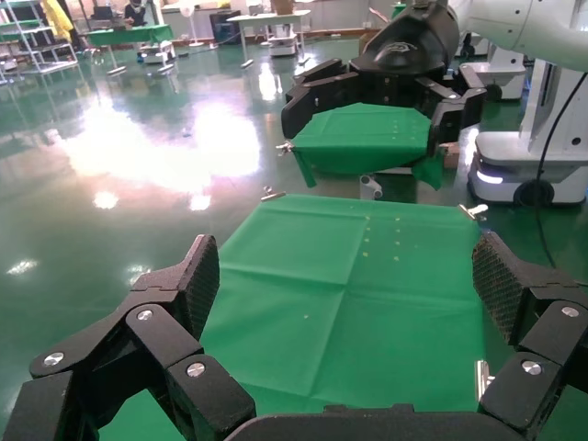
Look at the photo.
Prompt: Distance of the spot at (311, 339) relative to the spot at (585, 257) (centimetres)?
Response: 202.8 cm

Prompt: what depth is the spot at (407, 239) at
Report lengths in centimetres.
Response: 100.3 cm

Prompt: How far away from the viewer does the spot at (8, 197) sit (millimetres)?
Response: 3087 mm

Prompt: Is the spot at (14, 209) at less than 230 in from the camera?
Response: yes

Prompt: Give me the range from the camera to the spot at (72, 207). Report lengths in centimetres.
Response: 293.2 cm

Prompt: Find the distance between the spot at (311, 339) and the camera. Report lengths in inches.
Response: 29.1 in

